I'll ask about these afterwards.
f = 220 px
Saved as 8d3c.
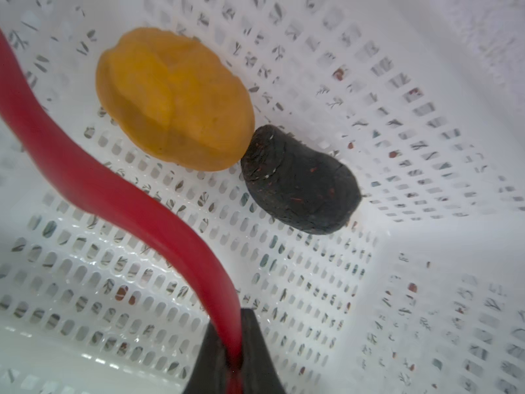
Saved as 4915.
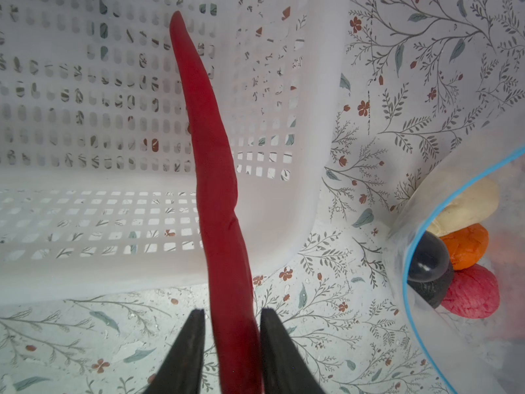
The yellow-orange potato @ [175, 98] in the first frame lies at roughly 100 millimeters from the camera.
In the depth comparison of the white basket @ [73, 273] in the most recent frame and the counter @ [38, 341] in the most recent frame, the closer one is the white basket.
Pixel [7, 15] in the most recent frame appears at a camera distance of 132 millimeters.
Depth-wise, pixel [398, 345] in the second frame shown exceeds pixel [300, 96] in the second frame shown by 242 millimeters.
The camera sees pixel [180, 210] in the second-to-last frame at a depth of 157 millimeters.
